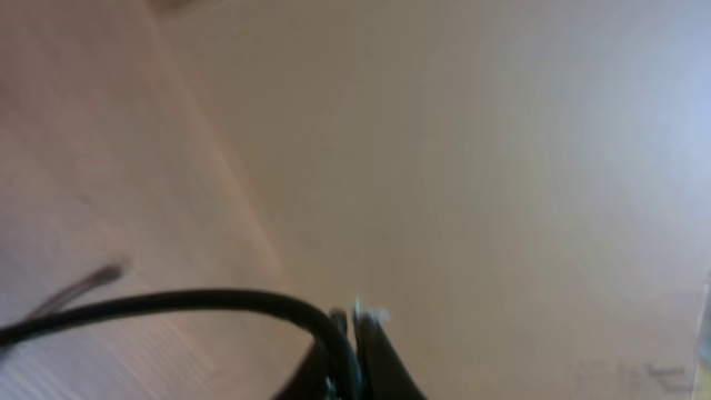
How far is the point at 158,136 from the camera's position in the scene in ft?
1.488

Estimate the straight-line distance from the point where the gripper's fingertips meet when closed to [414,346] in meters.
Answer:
0.762

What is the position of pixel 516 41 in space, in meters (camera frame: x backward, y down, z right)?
(-0.475, -0.211, 0.211)

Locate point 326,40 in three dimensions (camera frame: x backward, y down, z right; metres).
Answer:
(-0.503, -0.224, -0.043)

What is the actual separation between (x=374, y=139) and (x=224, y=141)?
245 millimetres

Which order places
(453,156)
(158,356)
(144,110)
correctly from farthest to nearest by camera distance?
(453,156) → (144,110) → (158,356)

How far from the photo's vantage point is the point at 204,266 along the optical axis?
487 mm

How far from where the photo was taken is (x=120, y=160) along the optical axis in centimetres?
39.3

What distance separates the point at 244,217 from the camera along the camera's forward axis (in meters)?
0.604

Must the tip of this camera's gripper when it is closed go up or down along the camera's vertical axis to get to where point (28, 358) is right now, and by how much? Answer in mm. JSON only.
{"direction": "down", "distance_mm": 89}

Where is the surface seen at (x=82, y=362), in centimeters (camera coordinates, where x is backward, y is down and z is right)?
(-31.6, 14.3, -24.2)

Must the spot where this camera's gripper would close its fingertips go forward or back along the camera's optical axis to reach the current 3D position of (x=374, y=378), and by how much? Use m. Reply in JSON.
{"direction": "back", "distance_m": 0.035}

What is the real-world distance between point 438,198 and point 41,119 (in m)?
0.511

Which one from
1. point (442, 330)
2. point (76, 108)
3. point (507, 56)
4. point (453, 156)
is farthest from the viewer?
point (442, 330)

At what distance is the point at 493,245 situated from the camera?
25.04 inches

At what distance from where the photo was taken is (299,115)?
22.08 inches

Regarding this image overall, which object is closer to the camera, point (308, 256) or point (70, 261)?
point (70, 261)

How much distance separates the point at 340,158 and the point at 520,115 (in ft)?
0.913

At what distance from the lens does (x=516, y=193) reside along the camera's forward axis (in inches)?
22.96

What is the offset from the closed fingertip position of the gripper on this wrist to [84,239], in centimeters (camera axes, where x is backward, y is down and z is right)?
(-24.4, 0.3, -25.7)

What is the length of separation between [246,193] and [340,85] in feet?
0.811

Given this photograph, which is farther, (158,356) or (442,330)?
(442,330)

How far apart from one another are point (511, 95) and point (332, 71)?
0.844 ft

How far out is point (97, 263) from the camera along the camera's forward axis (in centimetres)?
34.5

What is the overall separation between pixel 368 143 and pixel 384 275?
0.268 meters

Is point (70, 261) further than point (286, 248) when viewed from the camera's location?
No

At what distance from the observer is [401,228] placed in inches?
25.26
